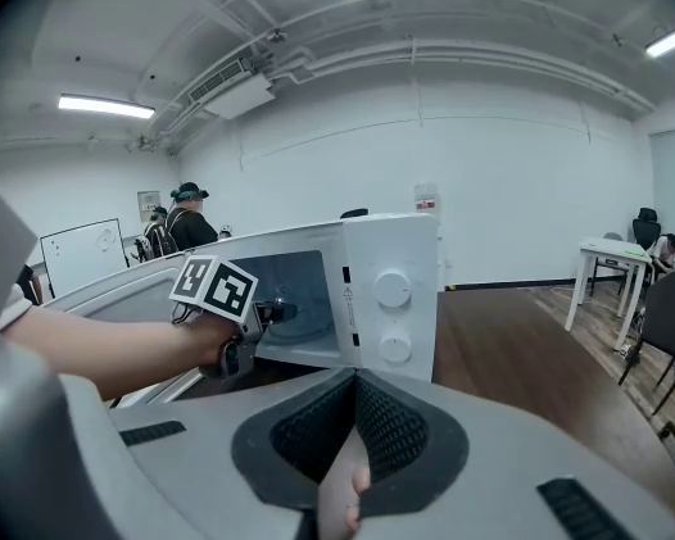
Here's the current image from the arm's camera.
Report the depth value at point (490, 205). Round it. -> Maybe 179 cm.
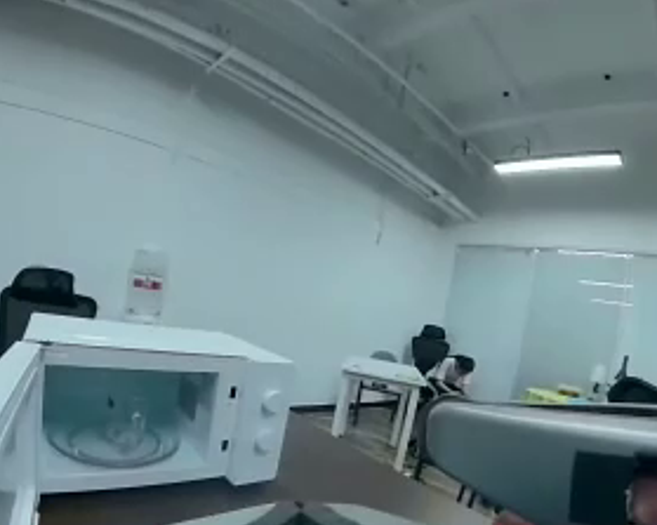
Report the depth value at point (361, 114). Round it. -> Maybe 366 cm.
